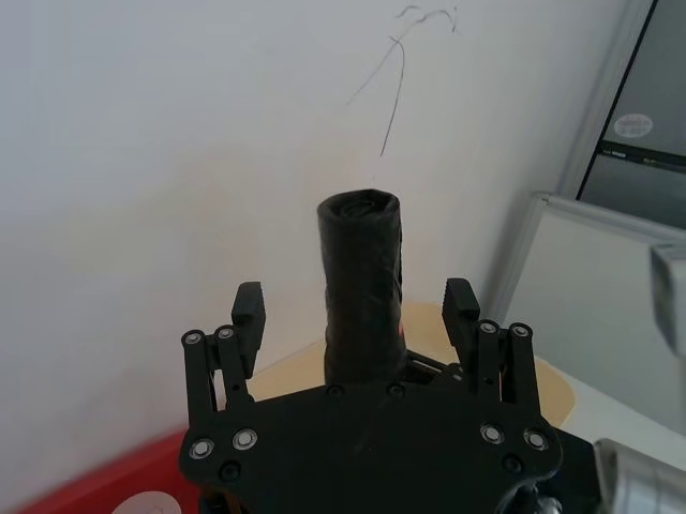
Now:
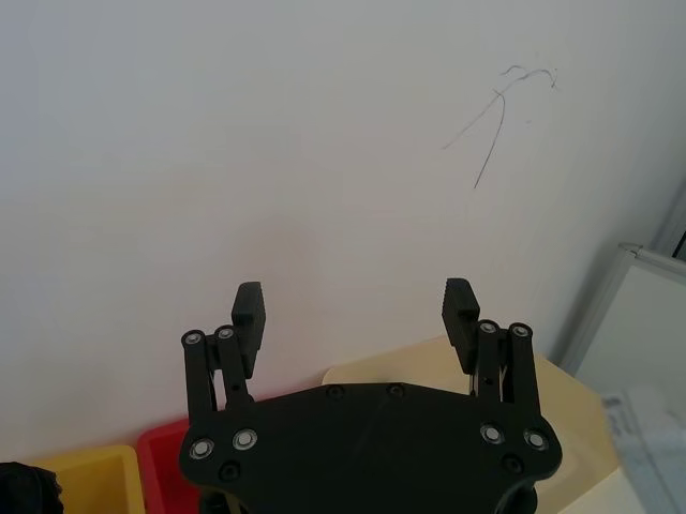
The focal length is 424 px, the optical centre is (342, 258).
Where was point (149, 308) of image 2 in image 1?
out of view
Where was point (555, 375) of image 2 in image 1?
hidden
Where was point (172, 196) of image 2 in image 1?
out of view
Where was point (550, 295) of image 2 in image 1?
[472, 253]
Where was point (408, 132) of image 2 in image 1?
[296, 93]
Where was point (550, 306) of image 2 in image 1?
[473, 264]
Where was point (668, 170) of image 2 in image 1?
[567, 113]
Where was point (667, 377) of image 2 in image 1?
[584, 316]
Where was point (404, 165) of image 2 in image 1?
[297, 135]
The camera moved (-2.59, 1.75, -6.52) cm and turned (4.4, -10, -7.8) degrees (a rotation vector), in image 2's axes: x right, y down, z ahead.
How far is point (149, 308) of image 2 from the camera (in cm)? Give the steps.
In image 1: out of view, so can't triangulate
Depth ≈ 33.6 cm
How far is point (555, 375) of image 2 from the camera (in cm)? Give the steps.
In image 1: hidden, so can't triangulate
Depth ≈ 57.7 cm
